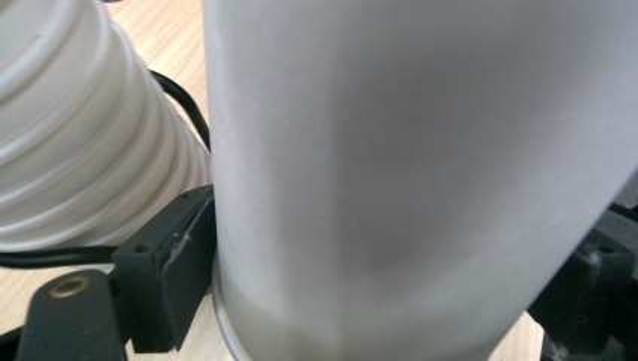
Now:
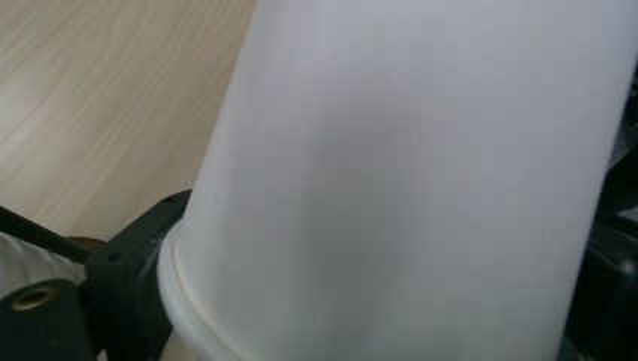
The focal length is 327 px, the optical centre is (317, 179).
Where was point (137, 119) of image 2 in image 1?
hidden
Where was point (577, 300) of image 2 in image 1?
on the gripper
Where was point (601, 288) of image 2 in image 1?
on the gripper
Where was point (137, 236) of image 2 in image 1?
on the gripper
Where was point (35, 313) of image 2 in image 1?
on the gripper
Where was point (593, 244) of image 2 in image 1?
on the gripper
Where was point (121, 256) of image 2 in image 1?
on the gripper
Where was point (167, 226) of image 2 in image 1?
on the gripper
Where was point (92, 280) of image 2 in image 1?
on the gripper
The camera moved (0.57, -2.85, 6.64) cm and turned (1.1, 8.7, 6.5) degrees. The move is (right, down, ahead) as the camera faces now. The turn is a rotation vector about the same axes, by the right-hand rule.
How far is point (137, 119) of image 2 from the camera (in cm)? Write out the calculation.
Match in image 1: hidden, so can't triangulate
Estimated depth ≈ 23.6 cm
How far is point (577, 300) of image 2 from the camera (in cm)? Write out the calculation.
Match in image 1: it moves with the camera, so can't triangulate
Estimated depth ≈ 6.5 cm
